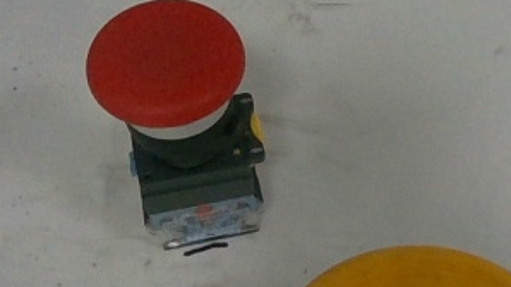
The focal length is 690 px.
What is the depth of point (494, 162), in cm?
24.0
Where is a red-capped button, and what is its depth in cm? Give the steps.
Location: (167, 61)
Edge pixels: (86, 62), (244, 62)
Size in pixels = 244 − 86 = 158 px
Actual size ≈ 3.8 cm
Distance = focal length × actual size / size in pixels = 690 × 3.8 / 158 = 16.6 cm
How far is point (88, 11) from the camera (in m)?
0.269
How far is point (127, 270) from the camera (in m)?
0.219
